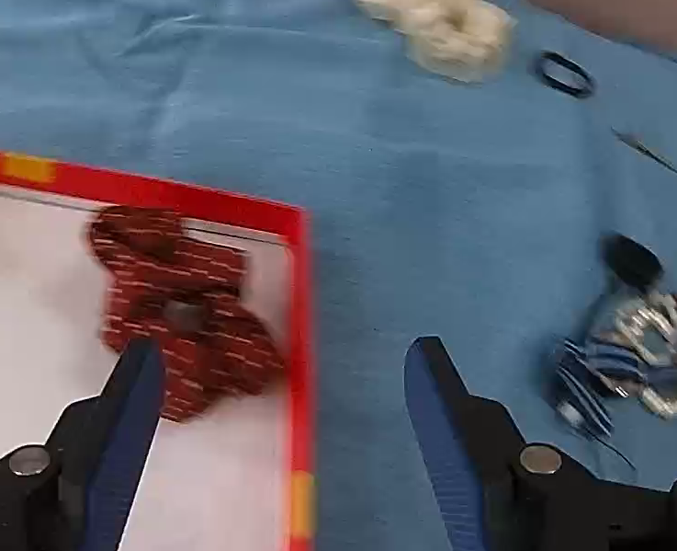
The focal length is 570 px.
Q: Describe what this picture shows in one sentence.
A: A robot gripper's two dark jaws hover over a blue cloth, with a patterned dark red fabric item on a white surface with a red border and several small items scattered on the cloth.
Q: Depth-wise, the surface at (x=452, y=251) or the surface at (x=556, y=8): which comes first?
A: surface at (x=452, y=251)
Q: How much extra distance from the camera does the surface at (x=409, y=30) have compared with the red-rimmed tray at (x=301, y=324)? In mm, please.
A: 135
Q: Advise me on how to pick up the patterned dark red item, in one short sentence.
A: Pinch a bunched fold of the soft fabric gently between the jaws and lift it straight up.
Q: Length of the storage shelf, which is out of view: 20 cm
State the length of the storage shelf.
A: The storage shelf is 20 cm long.
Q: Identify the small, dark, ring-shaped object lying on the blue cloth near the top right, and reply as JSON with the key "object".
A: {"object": "dark loop that looks like a hair tie or band"}
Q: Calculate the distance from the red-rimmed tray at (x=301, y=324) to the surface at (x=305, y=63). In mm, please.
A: 195
